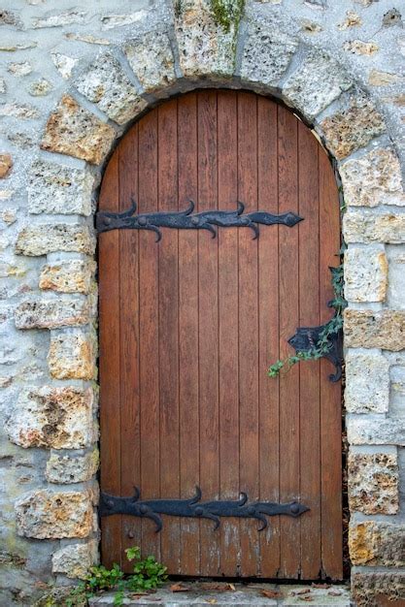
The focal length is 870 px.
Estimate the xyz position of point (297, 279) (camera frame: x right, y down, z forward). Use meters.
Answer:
(0.46, -0.12, 4.23)

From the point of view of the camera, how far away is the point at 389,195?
395cm

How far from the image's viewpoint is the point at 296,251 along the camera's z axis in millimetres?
4230

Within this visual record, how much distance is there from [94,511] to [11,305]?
1.08 metres

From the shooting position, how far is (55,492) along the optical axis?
13.6 feet

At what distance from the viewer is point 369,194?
13.0ft

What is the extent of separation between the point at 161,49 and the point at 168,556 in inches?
97.0

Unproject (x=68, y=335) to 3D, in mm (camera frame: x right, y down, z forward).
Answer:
(-635, 150, 4133)

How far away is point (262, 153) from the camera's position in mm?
4262

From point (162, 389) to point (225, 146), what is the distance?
1.24 meters

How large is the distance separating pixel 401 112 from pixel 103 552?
258cm

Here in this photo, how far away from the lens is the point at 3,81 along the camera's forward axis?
4195 millimetres

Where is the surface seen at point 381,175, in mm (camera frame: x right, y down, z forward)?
(811, -580, 3959)

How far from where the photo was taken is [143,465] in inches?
171

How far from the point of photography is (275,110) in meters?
4.26

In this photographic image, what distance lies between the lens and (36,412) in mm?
4133

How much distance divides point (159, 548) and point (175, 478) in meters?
0.36

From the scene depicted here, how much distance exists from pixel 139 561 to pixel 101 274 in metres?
1.45
